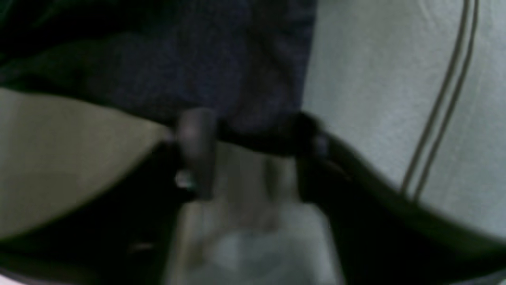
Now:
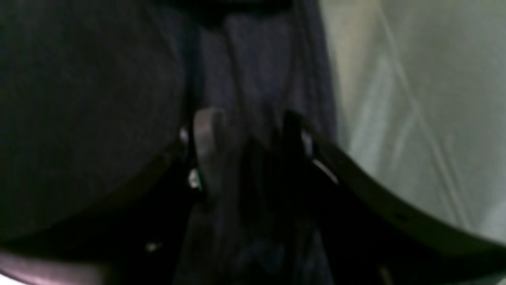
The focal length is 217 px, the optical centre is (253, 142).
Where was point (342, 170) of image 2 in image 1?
on the gripper
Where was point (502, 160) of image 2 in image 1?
out of view
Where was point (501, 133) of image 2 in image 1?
out of view
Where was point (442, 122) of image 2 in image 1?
out of view
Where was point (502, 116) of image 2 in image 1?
out of view
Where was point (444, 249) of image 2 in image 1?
on the gripper
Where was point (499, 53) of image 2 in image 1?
out of view
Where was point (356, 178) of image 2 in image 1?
on the gripper
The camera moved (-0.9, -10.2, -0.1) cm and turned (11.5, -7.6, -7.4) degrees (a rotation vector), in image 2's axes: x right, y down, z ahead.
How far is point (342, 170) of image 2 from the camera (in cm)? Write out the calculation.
Same point in image 1: it moves with the camera, so can't triangulate
Estimated depth ≈ 7.3 cm
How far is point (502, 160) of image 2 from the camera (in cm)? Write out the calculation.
Same point in image 1: out of view, so can't triangulate
Estimated depth ≈ 10.8 cm
